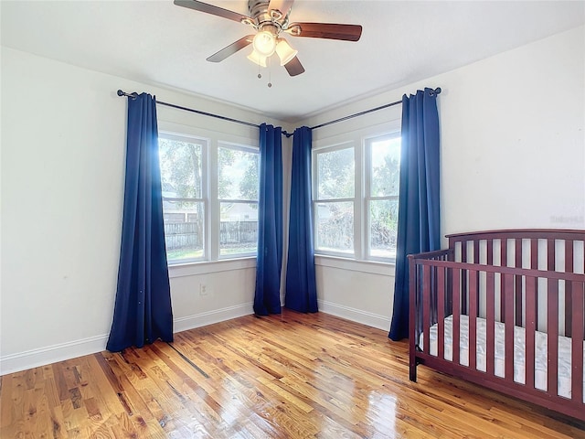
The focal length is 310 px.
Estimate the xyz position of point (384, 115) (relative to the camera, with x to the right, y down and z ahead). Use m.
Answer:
(0.95, -1.07, 3.22)

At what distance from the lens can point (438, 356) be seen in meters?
2.13

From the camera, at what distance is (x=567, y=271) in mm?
2088

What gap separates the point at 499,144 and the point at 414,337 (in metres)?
1.66

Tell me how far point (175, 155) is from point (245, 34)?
5.05ft

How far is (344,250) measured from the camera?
3.71m

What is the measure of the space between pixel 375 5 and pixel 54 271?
3.04 m

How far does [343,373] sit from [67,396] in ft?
6.16

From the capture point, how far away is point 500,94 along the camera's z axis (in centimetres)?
248

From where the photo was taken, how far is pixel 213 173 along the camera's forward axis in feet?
11.5

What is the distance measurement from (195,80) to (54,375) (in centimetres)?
266

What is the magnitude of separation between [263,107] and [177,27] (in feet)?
5.35

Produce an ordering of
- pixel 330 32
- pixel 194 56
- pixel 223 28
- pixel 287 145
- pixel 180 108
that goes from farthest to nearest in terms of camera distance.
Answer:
pixel 287 145 → pixel 180 108 → pixel 194 56 → pixel 223 28 → pixel 330 32

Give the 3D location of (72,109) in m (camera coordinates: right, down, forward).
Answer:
(-1.85, -0.92, 2.62)

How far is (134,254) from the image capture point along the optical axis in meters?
2.81

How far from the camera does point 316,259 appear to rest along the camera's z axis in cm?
394

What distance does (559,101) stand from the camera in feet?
7.23

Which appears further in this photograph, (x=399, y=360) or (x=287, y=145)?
(x=287, y=145)

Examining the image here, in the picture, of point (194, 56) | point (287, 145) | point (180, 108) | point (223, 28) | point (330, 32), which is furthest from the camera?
point (287, 145)

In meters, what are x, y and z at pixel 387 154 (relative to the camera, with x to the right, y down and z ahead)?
(0.99, -0.69, 3.27)

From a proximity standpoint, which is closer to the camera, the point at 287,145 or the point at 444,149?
the point at 444,149

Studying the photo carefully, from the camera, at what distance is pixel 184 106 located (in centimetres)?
324
